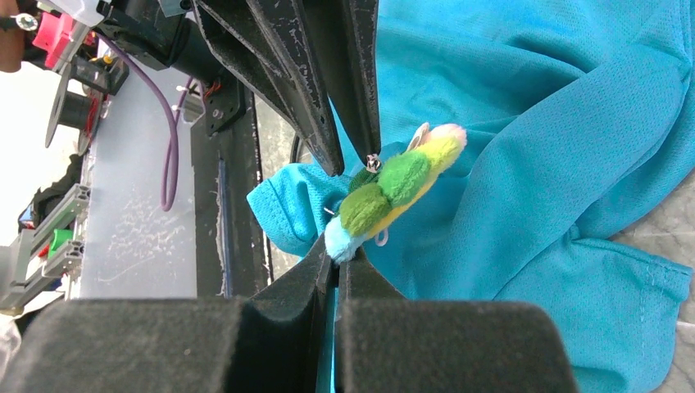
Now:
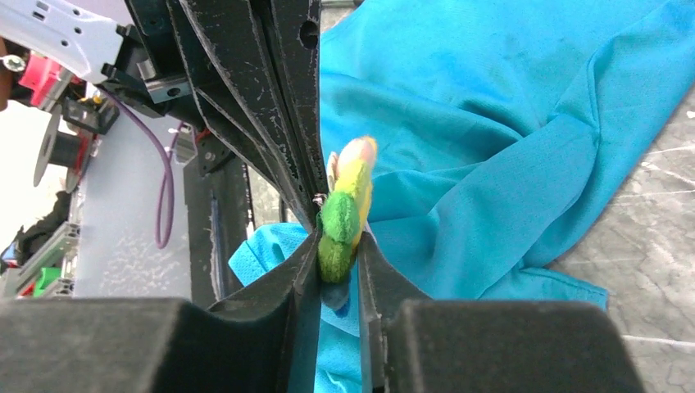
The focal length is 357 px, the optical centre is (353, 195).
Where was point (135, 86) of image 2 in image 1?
[135, 28]
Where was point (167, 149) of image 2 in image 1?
[174, 108]
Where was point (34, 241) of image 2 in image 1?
[48, 203]
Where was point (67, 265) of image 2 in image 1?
[78, 228]
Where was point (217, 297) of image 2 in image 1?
[222, 264]
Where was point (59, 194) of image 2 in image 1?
[72, 157]
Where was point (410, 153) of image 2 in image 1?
[442, 103]
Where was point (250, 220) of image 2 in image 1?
[258, 182]
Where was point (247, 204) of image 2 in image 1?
[255, 165]
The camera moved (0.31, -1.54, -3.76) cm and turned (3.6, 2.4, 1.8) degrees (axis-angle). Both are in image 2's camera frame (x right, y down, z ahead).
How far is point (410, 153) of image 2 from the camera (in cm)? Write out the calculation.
Same point in image 1: (442, 103)
Lens distortion: small
Corrected for the turn = (442, 103) rotated by (-3.6, -2.4, -1.8) degrees = (423, 125)
Shift in y = 125 − 153 = -28 px
Pixels from centre = 125 − 195 = -70 px
Depth = (focal length × move down − pixels from centre × move ahead) ÷ shift = (357 × (-1.54) − (-70) × (-3.76)) ÷ (-28) = (-549.78 − 263.2) ÷ (-28) = -812.98 ÷ (-28) = 29.0 cm
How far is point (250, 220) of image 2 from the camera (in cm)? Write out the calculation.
Same point in image 1: (258, 182)
Lens distortion: small
Corrected for the turn = (258, 182) rotated by (-3.6, -2.4, -1.8) degrees = (242, 208)
Shift in y = 208 − 220 = -12 px
Pixels from centre = 208 − 195 = 13 px
Depth = (focal length × move down − pixels from centre × move ahead) ÷ shift = (357 × (-1.54) − 13 × (-3.76)) ÷ (-12) = (-549.78 − (-48.88)) ÷ (-12) = -500.9 ÷ (-12) = 41.7 cm
